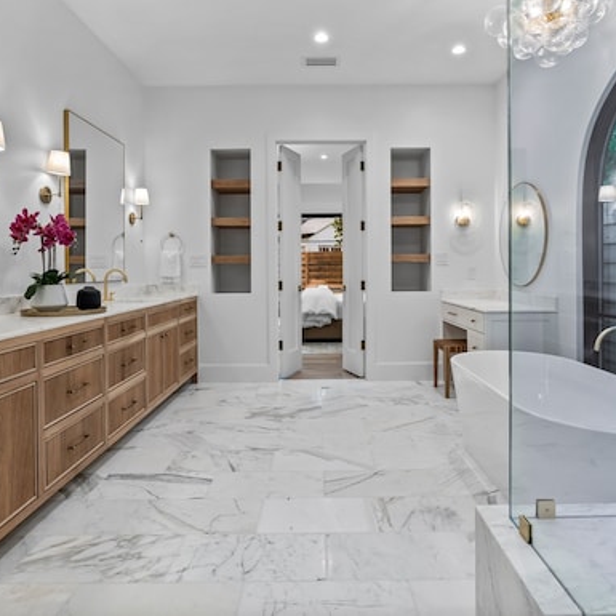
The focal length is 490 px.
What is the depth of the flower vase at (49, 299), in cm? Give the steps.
Edges: (29, 300), (68, 300)
Physical span ≈ 21.3 cm
Span in pixels = 68 - 29 = 39 px
Distance from the camera = focal length · physical span / span in pixels = 490 · 21.3 / 39 = 267.6 cm
